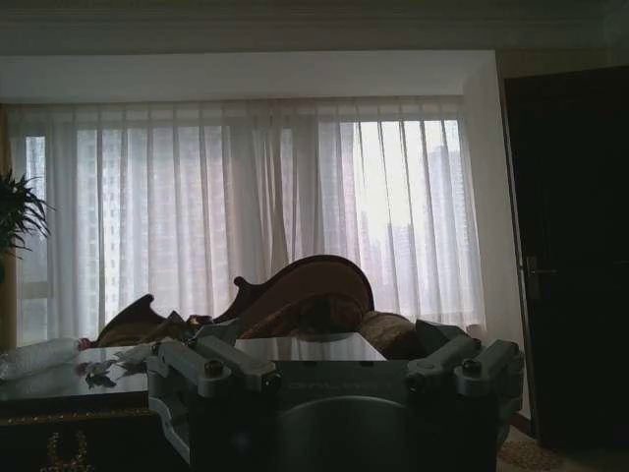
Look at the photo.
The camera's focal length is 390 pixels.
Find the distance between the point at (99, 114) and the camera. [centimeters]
290.7 centimeters
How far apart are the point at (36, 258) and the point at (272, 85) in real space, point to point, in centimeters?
213.2 centimeters
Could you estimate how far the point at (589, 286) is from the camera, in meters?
1.970 meters
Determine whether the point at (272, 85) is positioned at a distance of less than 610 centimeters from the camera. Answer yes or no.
yes
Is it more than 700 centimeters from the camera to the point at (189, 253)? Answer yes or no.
no
